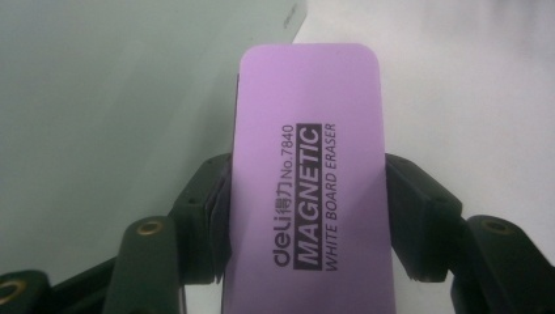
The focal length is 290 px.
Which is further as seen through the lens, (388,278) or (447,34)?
(447,34)

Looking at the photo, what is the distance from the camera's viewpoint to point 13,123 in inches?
2.84

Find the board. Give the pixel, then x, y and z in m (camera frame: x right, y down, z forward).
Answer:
(118, 98), at (-0.054, -0.020, 0.095)

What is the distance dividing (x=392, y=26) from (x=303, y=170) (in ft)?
0.554

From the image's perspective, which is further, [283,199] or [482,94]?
[482,94]

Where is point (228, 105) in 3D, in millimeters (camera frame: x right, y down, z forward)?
(-26, -27, 148)

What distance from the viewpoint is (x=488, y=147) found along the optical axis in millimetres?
167

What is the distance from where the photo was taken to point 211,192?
0.249ft

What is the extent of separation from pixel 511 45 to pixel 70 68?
0.260 metres

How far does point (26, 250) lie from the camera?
8.0cm

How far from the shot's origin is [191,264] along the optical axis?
0.239 ft

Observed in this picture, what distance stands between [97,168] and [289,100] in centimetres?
6.7

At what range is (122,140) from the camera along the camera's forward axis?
0.326 ft

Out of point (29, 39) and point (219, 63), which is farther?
point (219, 63)

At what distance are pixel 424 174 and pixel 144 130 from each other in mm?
97

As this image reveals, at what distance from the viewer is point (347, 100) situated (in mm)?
93

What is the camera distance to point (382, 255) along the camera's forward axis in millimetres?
84

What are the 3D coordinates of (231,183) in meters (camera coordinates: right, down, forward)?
(-0.015, 0.008, 0.089)

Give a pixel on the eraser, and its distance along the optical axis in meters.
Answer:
[308,196], 0.087 meters
